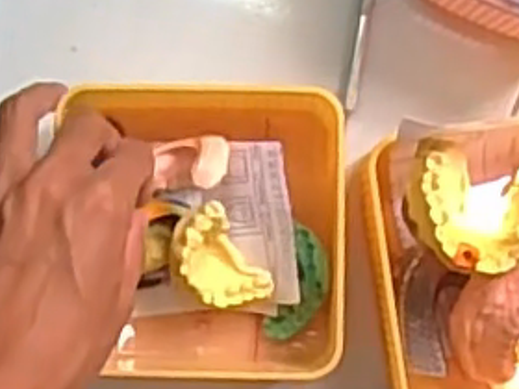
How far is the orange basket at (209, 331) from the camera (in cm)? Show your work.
Edges: (201, 86), (201, 379)
Real span ≈ 13.9 cm
Span in pixels = 379 - 86 = 293 px
Focal length ≈ 1070 px
Distance from the camera = focal length * real span / span in pixels = 1070 * 13.9 / 293 = 50.8 cm
